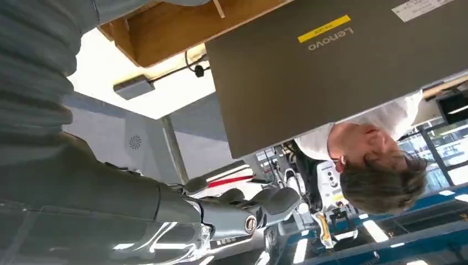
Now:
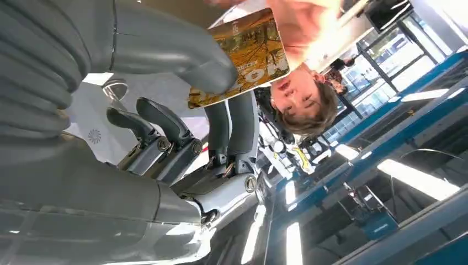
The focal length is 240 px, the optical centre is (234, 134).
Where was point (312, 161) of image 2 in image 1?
[334, 236]
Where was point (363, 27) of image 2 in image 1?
[431, 112]
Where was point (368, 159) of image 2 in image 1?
[398, 249]
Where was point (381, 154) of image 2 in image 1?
[415, 249]
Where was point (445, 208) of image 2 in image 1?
out of view
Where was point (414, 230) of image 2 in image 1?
out of view
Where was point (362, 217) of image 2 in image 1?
out of view
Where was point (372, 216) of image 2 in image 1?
out of view
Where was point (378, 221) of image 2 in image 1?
out of view
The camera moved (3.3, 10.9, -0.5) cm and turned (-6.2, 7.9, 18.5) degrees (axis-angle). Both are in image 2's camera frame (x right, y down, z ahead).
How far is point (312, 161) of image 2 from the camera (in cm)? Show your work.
Match in image 1: (334, 236)
Lens distortion: small
Corrected for the turn = (334, 236) rotated by (6.2, -7.9, -18.5) degrees = (316, 174)
Parallax in y = 174 - 161 = 13 px
Pixels from centre = 174 - 134 = 40 px
Depth = (focal length * move down - pixels from centre * move ahead) / parallax = (240 * 10.9 - 40 * (-0.5)) / 13 = (2616 - (-20)) / 13 = 2636 / 13 = 202.8 cm
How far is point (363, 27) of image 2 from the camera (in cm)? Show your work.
Match in image 1: (431, 112)
Lens distortion: small
Corrected for the turn = (431, 112) rotated by (6.2, -7.9, -18.5) degrees = (366, 36)
Parallax in y = 36 - 27 = 9 px, too small to triangulate
Depth ~ 254.2 cm
